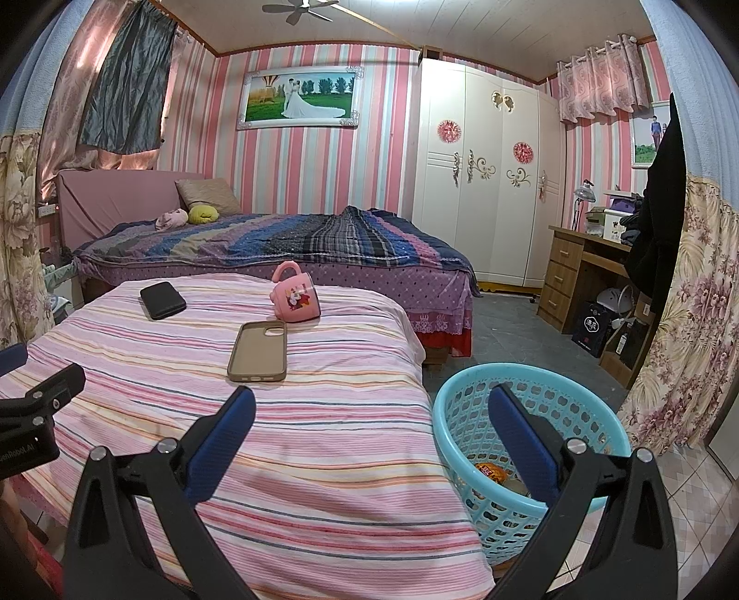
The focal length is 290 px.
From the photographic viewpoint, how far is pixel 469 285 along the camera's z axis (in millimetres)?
1067

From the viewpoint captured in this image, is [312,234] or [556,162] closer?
[312,234]

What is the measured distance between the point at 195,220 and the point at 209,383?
198.9 centimetres

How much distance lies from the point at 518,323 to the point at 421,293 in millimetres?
1218

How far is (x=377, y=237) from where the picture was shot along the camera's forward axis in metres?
1.25

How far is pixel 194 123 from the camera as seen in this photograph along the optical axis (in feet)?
7.27

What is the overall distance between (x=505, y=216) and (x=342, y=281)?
6.548 ft

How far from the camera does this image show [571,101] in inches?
68.22

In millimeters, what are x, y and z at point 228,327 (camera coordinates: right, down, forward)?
(-234, 40, 427)

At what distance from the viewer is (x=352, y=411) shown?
0.28 m

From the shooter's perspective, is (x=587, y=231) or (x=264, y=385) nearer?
(x=264, y=385)

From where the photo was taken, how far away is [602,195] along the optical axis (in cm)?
172.9

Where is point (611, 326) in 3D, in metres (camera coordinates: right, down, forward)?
(1.528, 0.146, 1.320)

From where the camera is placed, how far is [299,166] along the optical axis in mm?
2694

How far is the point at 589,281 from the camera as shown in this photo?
1578 mm

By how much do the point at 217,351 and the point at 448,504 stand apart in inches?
13.62

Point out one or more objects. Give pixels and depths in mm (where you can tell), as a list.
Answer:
- white wardrobe (490, 176): 2209 mm
- orange wrapper (491, 471)
- bed (277, 249): 1054 mm
- striped table (324, 462): 214 mm
- wooden desk (582, 273): 1567 mm
- turquoise plastic basket (596, 418): 263 mm

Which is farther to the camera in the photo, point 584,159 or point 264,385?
point 584,159
